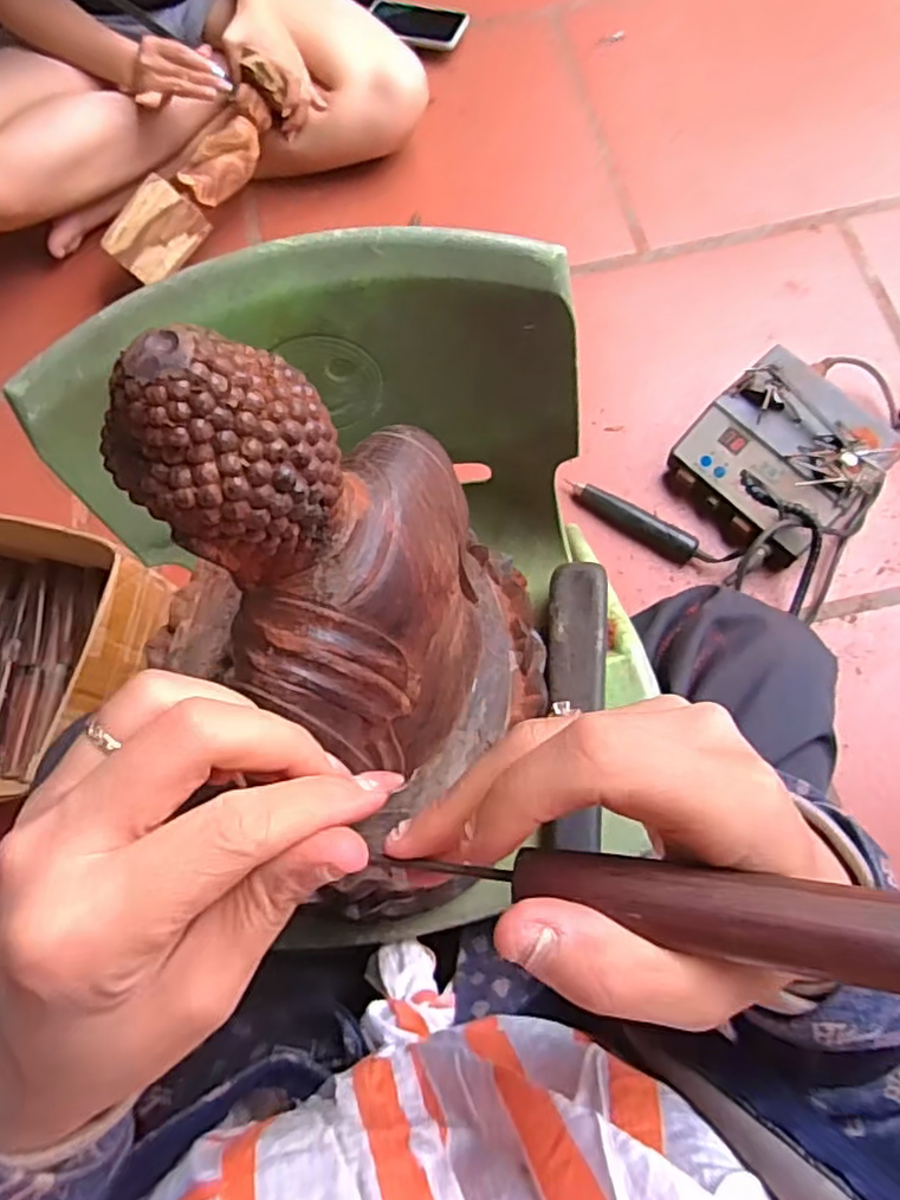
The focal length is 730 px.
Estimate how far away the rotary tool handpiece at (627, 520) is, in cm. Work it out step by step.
Edges: (569, 491), (700, 556)
Real span ~ 16.6 cm
Apparent span = sqrt((700 - 569)**2 + (556 - 491)**2) = 146 px
Depth = focal length * real span / apparent span = 730 * 16.6 / 146 = 83.0 cm
